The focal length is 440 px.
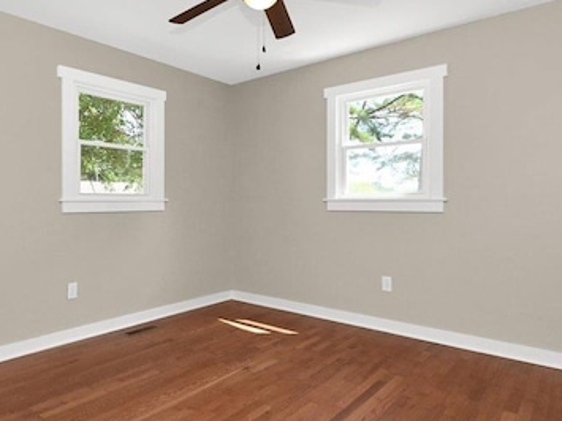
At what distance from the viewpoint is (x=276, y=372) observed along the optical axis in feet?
9.74

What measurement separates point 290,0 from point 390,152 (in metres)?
1.66

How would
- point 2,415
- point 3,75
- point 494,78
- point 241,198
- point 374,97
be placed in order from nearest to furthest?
point 2,415 → point 3,75 → point 494,78 → point 374,97 → point 241,198

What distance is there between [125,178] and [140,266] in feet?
2.82

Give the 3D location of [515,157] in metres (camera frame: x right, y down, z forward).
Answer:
(1.71, -0.39, 3.47)

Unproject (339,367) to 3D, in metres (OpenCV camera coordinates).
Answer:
(0.39, 1.10, 3.11)

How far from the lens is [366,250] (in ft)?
13.7

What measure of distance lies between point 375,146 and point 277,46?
4.20 ft

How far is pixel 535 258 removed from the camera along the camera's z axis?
3.38 meters

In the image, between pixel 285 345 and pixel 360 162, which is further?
pixel 360 162

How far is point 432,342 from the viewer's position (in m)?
3.76

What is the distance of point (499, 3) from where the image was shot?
131 inches

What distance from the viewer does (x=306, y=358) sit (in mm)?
3260

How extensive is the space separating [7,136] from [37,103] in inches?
14.5

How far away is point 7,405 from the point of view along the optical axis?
232 cm

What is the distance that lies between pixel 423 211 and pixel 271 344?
1.70m

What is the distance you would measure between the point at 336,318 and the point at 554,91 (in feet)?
8.40

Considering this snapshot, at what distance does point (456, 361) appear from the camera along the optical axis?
333cm

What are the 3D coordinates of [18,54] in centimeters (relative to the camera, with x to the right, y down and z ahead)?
(-200, -118, 308)

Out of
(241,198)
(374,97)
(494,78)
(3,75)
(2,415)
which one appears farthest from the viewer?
(241,198)

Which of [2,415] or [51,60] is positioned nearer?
[2,415]

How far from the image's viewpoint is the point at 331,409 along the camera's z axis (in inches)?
98.1

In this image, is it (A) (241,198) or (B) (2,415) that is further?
(A) (241,198)
